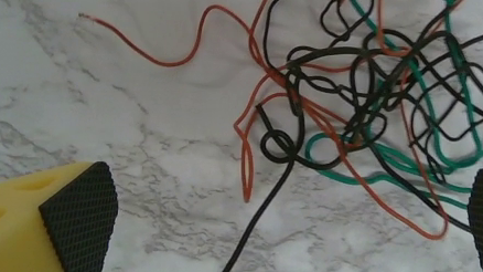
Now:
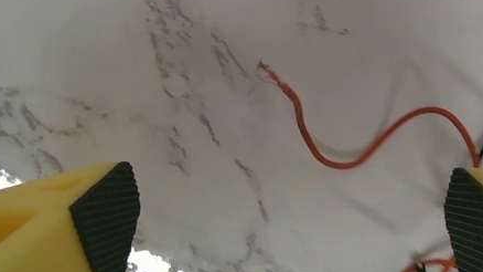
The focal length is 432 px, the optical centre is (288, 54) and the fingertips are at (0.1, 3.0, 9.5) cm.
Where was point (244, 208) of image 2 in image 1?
[130, 111]
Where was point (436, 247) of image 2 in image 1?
[264, 91]
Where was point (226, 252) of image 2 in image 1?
[130, 140]
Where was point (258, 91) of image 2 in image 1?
[109, 43]
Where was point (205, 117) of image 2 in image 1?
[85, 69]
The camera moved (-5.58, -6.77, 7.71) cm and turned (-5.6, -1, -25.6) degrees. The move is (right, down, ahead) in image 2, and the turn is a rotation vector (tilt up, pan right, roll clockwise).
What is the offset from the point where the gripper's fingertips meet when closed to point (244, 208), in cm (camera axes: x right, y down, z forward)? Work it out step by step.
Match in image 1: (130, 111)
Lens distortion: small
Corrected for the turn = (130, 111) rotated by (5.6, 1, 25.6) degrees = (138, -2)
Disparity in y = -2 − 208 = -210 px
Pixels from centre = -2 − 54 = -56 px
Depth = (focal length × move down − pixels from centre × move ahead) ÷ disparity = (432 × (-6.77) − (-56) × 7.71) ÷ (-210) = (-2924.64 − (-431.76)) ÷ (-210) = -2492.88 ÷ (-210) = 11.9 cm
Right of the camera = (x − centre x) × depth ÷ focal length = (244 − 288) × 11.9 ÷ 432 = -1.2 cm
Down from the camera = (y − centre y) × depth ÷ focal length = (208 − 54) × 11.9 ÷ 432 = 4.2 cm
From the fingertips = (right, down, depth) − fingertips = (-1.2, 4.2, 11.9) − (0.1, 3.0, 9.5) = (-1.3, 1.2, 2.4) cm
If I closed now, would that point be between the fingertips? no
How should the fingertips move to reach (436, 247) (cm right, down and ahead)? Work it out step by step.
Match in image 1: (264, 91)
Lens distortion: small
Corrected for the turn = (264, 91) rotated by (5.6, 1, 25.6) degrees = (267, 38)
Disparity in y = 38 − 247 = -209 px
Pixels from centre = 38 − 54 = -16 px
Depth = (focal length × move down − pixels from centre × move ahead) ÷ disparity = (432 × (-6.77) − (-16) × 7.71) ÷ (-209) = (-2924.64 − (-123.36)) ÷ (-209) = -2801.28 ÷ (-209) = 13.4 cm
Right of the camera = (x − centre x) × depth ÷ focal length = (436 − 288) × 13.4 ÷ 432 = 4.6 cm
Down from the camera = (y − centre y) × depth ÷ focal length = (247 − 54) × 13.4 ÷ 432 = 6.0 cm
From the fingertips = (right, down, depth) − fingertips = (4.6, 6.0, 13.4) − (0.1, 3.0, 9.5) = (4.5, 3.0, 3.9) cm
If I closed now, would that point be between the fingertips? no
